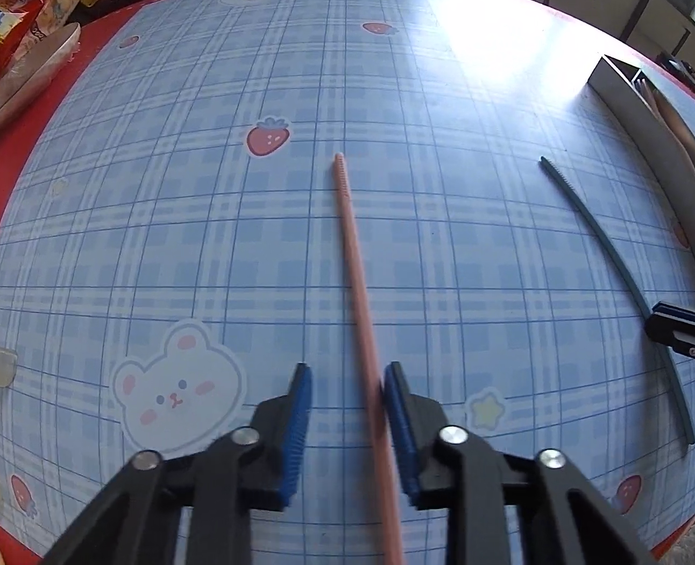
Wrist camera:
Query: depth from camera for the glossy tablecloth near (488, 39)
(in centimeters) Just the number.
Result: 22.8
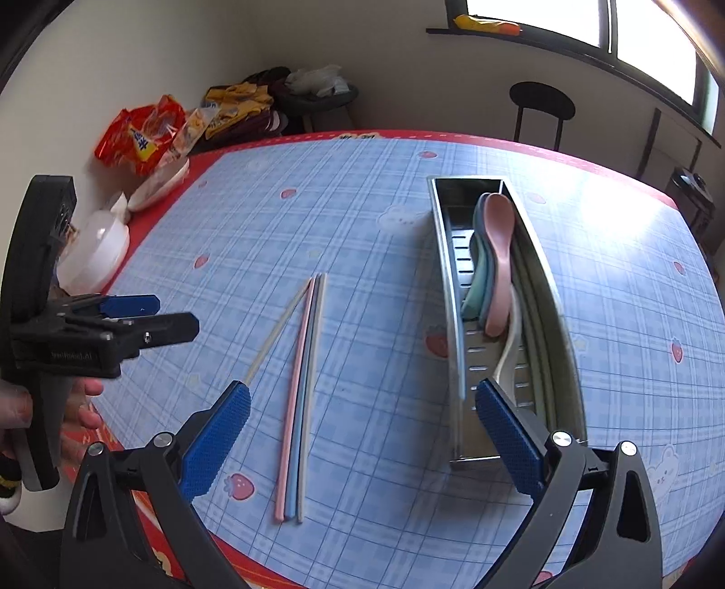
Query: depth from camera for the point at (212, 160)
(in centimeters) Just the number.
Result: 57.0
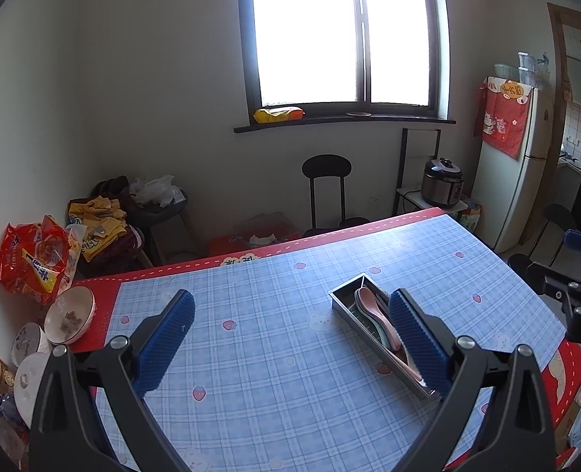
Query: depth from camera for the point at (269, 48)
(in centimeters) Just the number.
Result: 100.7
